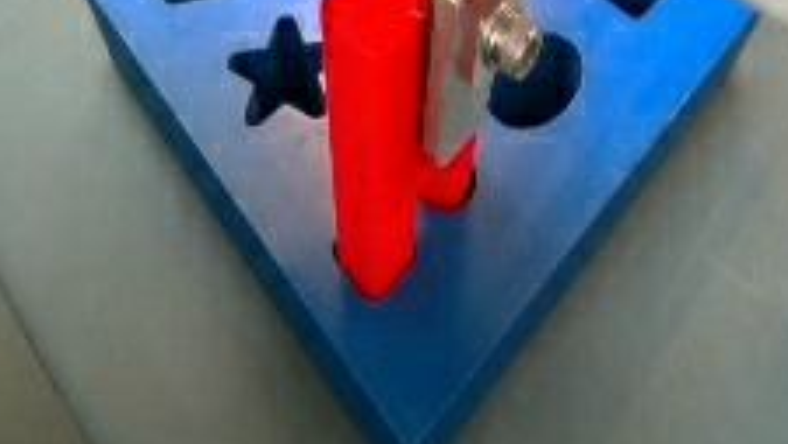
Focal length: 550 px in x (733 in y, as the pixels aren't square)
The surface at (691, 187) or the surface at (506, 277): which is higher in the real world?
The surface at (506, 277).
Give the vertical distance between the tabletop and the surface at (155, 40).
4.7 centimetres.
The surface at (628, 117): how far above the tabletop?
4.7 centimetres.
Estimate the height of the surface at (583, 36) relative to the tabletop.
4.7 centimetres.
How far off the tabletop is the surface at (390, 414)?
4.8 centimetres.
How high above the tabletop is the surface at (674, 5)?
4.8 centimetres.
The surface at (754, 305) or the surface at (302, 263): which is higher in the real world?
The surface at (302, 263).
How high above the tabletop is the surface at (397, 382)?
4.8 centimetres.
